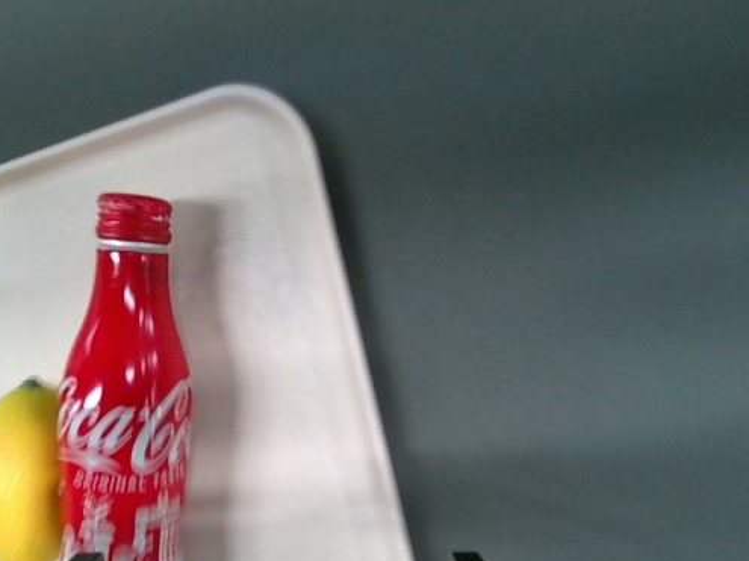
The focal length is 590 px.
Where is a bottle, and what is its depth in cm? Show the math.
Location: (126, 484)
Endpoints: (59, 419), (189, 425)
Apparent size = √((189 - 59)² + (425 - 419)²) = 130 px
True size ≈ 5.0 cm
Depth = focal length · true size / apparent size = 590 · 5.0 / 130 = 22.7 cm
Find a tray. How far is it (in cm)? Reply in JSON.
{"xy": [317, 499], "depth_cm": 26.5}
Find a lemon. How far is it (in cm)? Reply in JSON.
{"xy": [11, 477], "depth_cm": 23.9}
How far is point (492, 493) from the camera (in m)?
0.250
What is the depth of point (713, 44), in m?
0.212
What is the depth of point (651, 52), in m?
0.216
